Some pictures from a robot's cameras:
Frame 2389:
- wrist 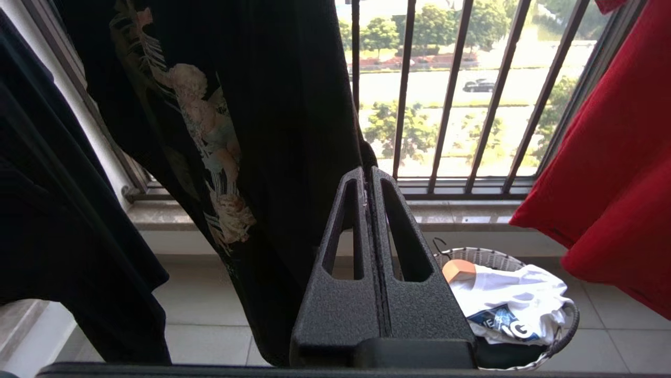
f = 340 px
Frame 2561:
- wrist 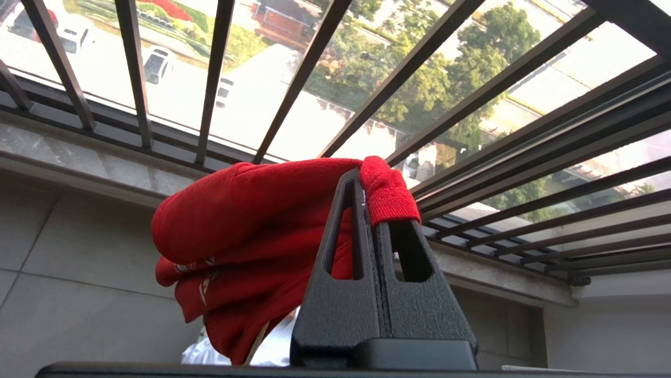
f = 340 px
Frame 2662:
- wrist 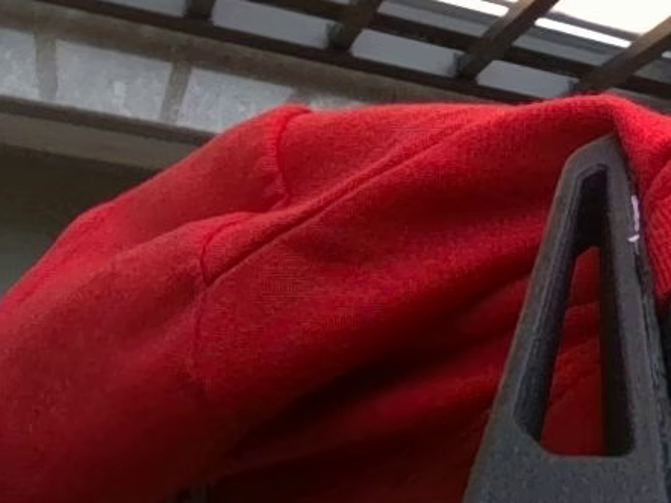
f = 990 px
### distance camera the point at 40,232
1.235 m.

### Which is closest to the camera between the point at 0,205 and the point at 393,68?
The point at 393,68.

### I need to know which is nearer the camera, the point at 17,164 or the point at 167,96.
The point at 167,96.

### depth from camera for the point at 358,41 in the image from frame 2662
1.015 m.

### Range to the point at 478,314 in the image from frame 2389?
0.863 m.

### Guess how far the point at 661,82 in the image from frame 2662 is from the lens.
1.091 m.

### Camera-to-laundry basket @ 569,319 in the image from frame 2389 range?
0.797 m.

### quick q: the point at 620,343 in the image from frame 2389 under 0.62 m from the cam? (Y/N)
N.

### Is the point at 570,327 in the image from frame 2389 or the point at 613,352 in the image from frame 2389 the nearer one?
The point at 570,327 in the image from frame 2389.

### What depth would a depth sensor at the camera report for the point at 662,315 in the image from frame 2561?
1.159 m.

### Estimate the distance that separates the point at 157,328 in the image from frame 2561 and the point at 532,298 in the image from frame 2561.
1.385 m.

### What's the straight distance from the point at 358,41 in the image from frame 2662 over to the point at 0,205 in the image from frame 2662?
0.483 m.

